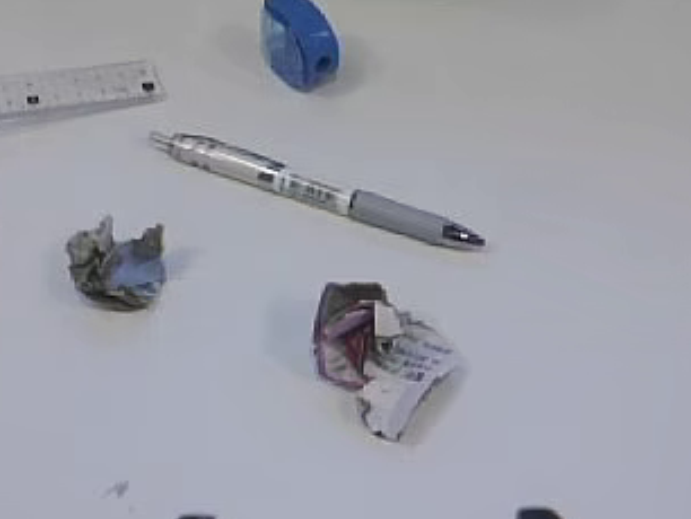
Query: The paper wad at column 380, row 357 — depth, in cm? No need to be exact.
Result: Its depth is about 39 cm.
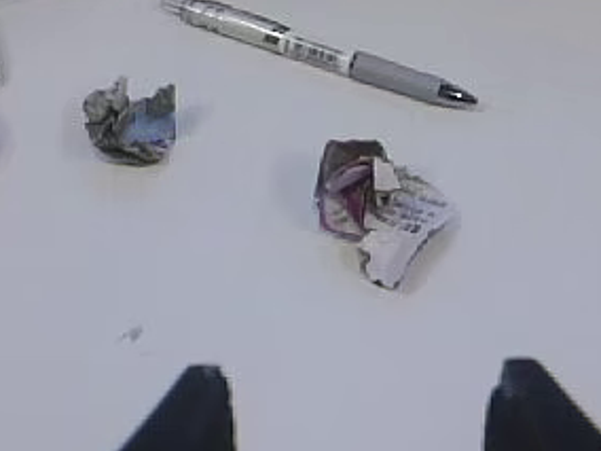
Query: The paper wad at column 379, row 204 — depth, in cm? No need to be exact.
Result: Its depth is about 39 cm.
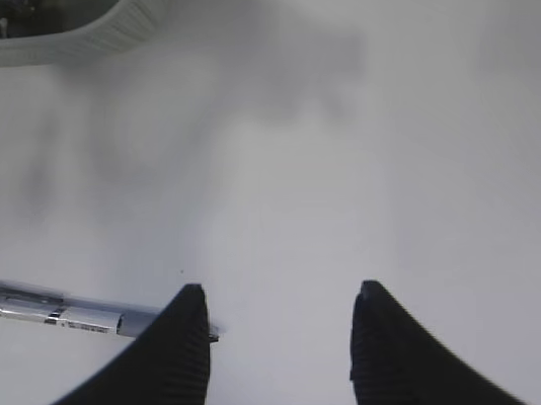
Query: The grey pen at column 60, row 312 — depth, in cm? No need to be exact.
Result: Its depth is about 28 cm.
